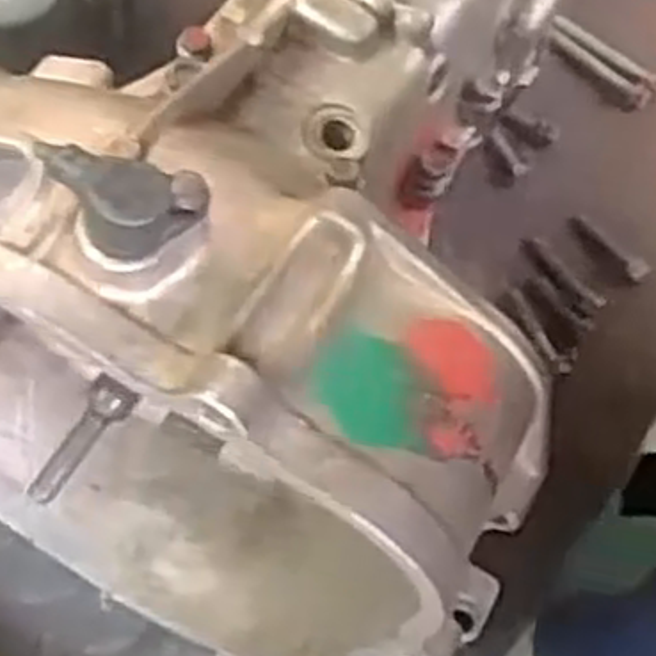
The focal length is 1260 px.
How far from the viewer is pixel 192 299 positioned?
379mm

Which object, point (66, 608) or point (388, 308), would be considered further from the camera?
point (66, 608)

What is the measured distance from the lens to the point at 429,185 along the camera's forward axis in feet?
1.734

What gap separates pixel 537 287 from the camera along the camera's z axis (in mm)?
674

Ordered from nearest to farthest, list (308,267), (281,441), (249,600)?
(281,441) < (308,267) < (249,600)

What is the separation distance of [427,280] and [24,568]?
1.025ft

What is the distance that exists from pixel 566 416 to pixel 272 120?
0.247 metres

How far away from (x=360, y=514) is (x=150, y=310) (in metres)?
0.087

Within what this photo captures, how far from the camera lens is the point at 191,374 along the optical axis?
1.183ft

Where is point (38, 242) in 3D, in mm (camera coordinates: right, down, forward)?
(-87, -26, 377)

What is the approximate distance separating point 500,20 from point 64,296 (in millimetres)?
276

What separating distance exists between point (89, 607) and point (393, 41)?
0.302 meters

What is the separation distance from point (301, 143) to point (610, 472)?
262mm

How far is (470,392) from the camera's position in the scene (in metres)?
0.384

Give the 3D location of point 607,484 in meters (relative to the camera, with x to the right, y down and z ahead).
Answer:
(0.137, 0.076, 0.640)

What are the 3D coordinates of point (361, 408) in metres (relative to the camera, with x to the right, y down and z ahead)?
(0.010, 0.023, 0.370)

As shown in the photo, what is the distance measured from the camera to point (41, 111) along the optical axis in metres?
0.415

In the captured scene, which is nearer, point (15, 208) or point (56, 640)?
point (15, 208)

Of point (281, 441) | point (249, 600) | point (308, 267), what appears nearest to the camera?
point (281, 441)

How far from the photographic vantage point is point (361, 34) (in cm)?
49.0

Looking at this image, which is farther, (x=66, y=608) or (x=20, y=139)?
(x=66, y=608)

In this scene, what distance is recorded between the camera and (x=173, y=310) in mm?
378

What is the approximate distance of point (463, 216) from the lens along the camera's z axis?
2.239ft
